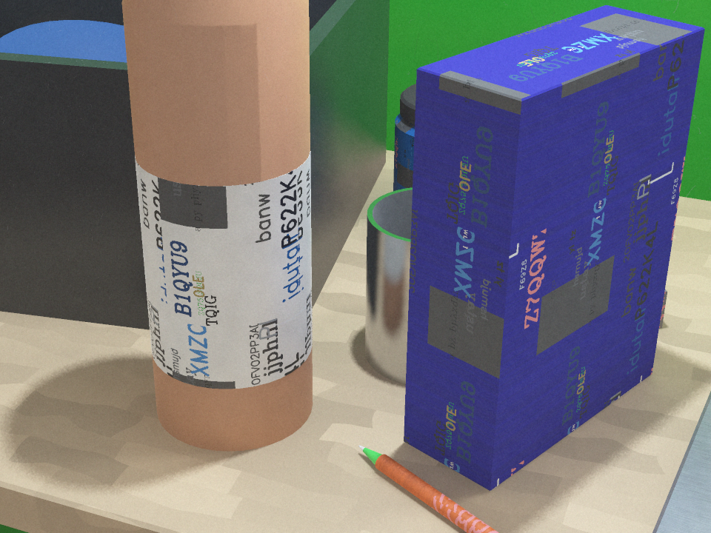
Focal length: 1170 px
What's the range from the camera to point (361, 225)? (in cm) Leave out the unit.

86.9

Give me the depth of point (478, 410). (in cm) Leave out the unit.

58.1

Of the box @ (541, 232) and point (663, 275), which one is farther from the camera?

point (663, 275)

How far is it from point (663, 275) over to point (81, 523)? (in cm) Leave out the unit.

34.3

